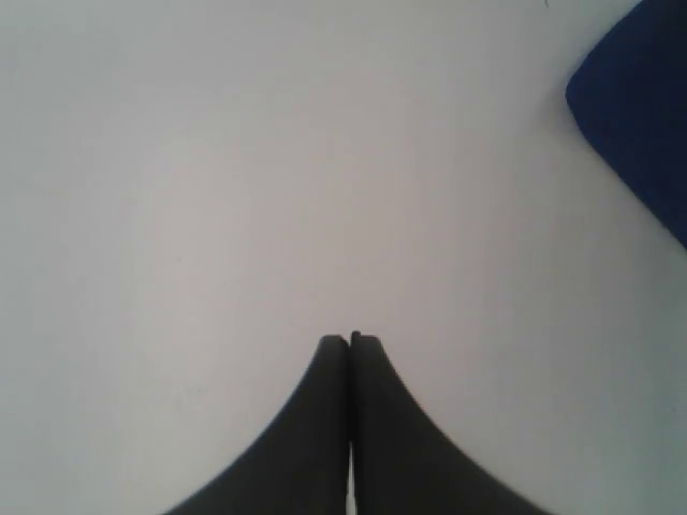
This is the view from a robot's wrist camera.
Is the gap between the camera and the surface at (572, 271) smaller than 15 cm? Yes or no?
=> No.
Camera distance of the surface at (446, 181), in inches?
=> 13.2 in.
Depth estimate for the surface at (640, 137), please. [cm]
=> 32.3 cm.
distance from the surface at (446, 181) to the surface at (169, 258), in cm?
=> 18.2 cm.
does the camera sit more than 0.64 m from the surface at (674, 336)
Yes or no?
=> No.
